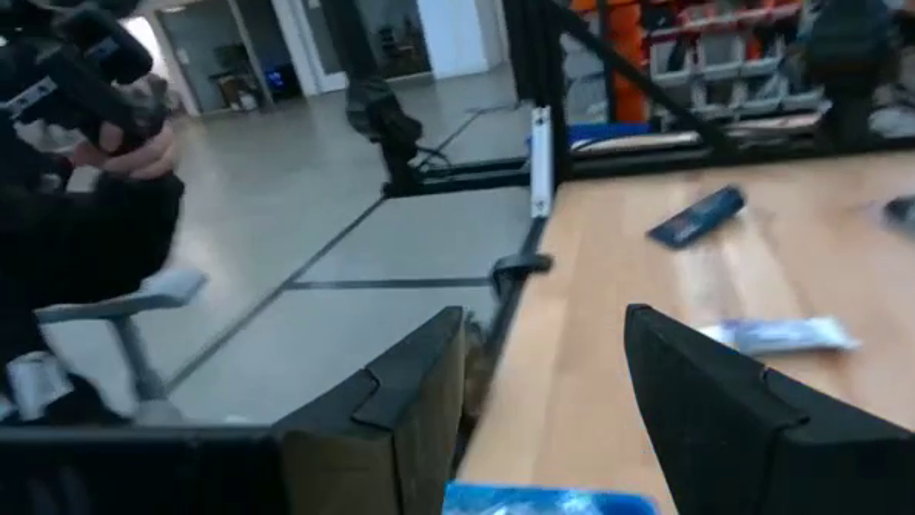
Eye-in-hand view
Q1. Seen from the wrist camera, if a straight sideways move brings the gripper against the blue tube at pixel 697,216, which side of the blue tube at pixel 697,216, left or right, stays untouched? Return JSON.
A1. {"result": "right"}

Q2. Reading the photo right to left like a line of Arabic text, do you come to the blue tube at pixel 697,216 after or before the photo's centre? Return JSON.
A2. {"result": "before"}

